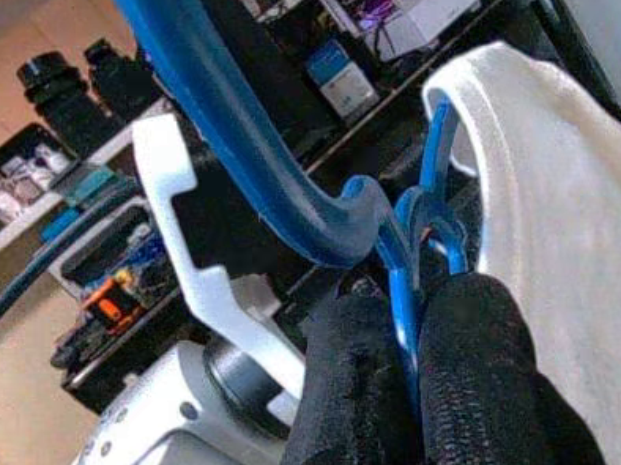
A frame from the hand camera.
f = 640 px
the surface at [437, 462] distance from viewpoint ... 6.0 centimetres.
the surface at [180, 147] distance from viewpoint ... 15.6 centimetres.
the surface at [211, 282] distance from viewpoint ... 17.6 centimetres.
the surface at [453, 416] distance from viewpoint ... 6.2 centimetres.
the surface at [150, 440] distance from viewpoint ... 20.3 centimetres.
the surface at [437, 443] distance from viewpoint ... 6.1 centimetres.
